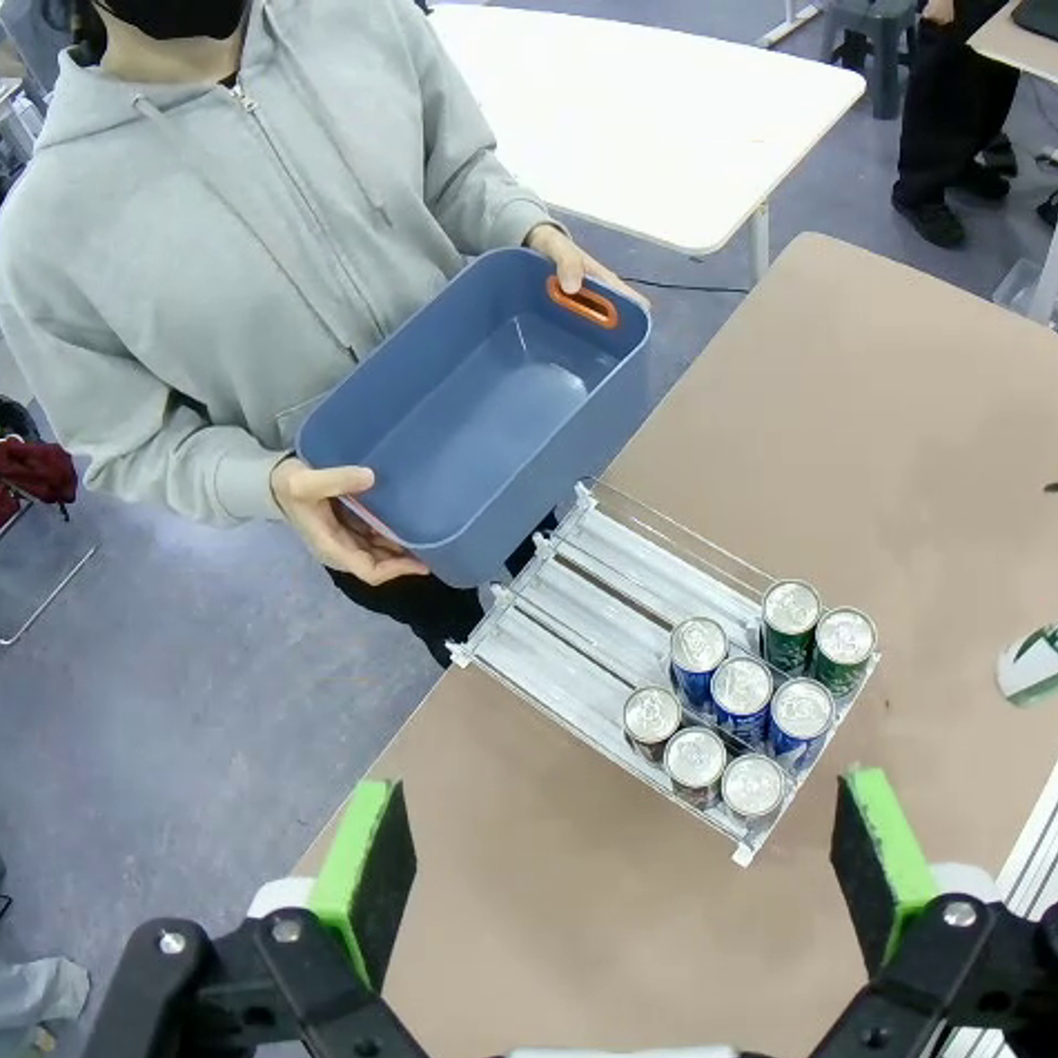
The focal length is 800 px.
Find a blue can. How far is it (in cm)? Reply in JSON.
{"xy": [742, 684], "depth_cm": 65.1}
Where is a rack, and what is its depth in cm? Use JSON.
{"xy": [573, 635], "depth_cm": 84.3}
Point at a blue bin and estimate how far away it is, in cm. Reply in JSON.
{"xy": [504, 395], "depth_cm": 76.1}
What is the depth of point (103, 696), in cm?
189.5
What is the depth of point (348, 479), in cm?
58.7
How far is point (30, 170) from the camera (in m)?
0.47
